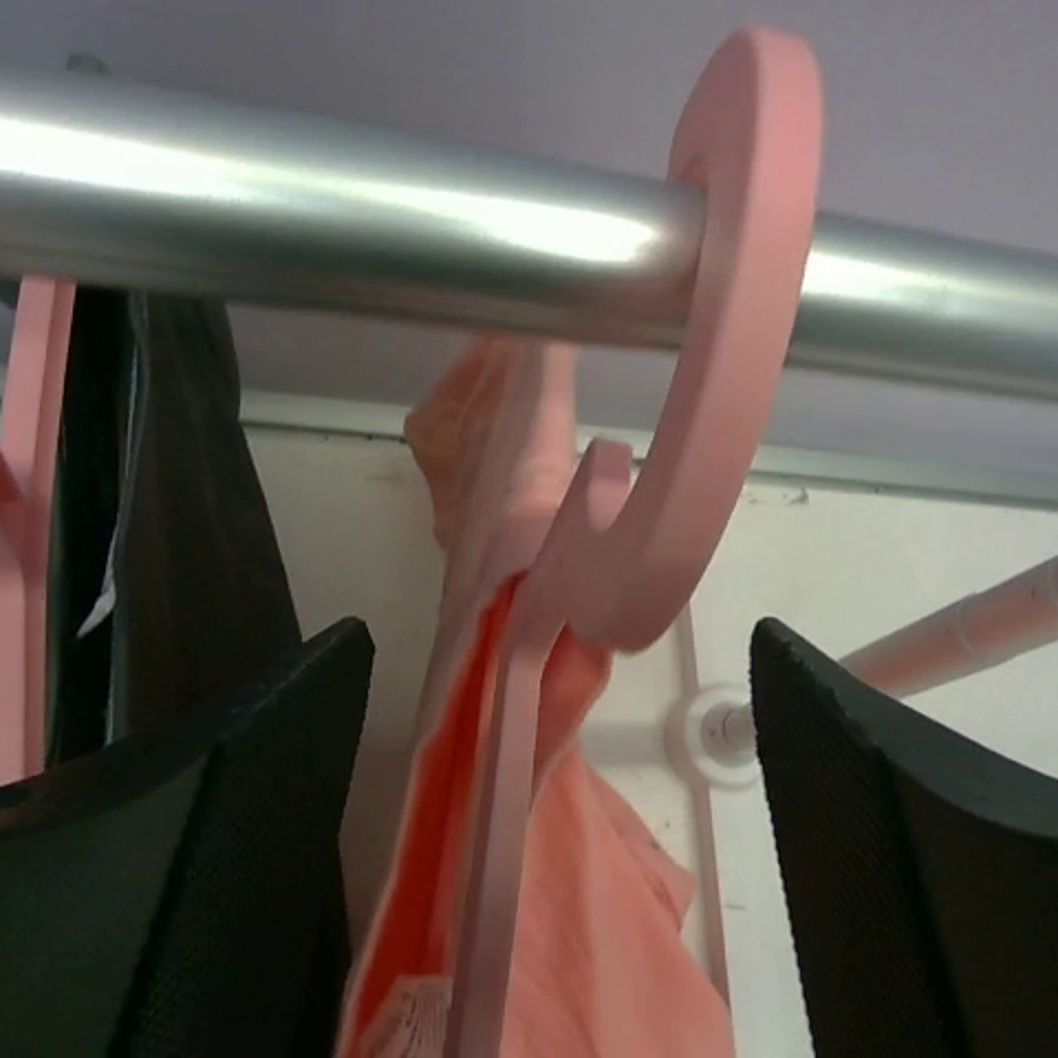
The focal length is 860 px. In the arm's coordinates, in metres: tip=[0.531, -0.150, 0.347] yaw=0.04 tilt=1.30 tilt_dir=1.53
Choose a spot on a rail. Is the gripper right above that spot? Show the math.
Rail: at (320, 212)
Spot straight below the gripper: (550, 677)
Offset right in the picture: about -0.040 m
Offset up in the picture: about 0.022 m
Picture right, in the arm's axes = (cos(yaw), sin(yaw)) = (cos(0.04), sin(0.04)) = (0.999, 0.040)
Picture up, in the arm's axes = (-sin(yaw), cos(yaw)) = (-0.040, 0.999)
Move = offset right * picture right + offset up * picture up = -0.040 * (0.999, 0.040) + 0.022 * (-0.040, 0.999) = (-0.041, 0.020) m
New position = tip + move = (0.531, -0.150) + (-0.041, 0.020) = (0.490, -0.130) m
Distance to move = sqrt((-0.041)^2 + 0.020^2) = 0.046 m
Lined up (within 0.02 m)? 0.046 >= 0.02, so no
